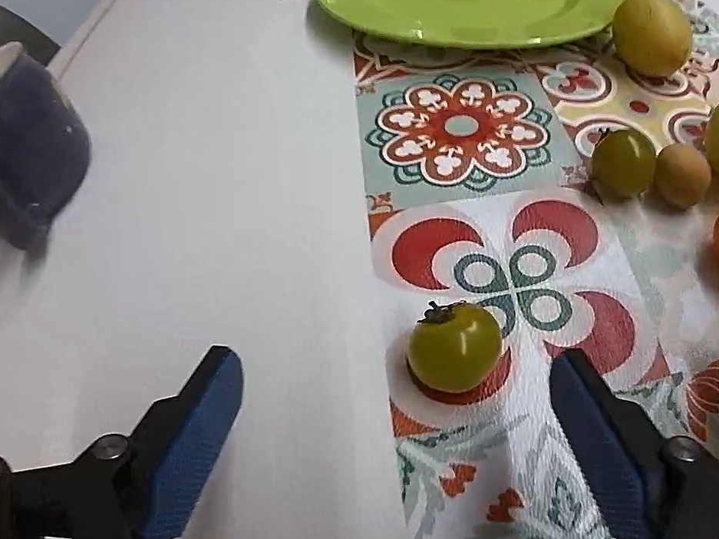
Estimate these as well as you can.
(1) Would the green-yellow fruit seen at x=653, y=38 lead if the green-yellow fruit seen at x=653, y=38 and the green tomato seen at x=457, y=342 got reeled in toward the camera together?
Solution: no
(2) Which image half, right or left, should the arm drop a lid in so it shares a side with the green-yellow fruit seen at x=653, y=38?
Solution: right
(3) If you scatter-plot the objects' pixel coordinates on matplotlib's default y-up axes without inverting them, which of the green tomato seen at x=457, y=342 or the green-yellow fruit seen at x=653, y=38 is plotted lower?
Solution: the green-yellow fruit
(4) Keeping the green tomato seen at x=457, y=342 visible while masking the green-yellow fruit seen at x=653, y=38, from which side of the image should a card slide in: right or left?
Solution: right
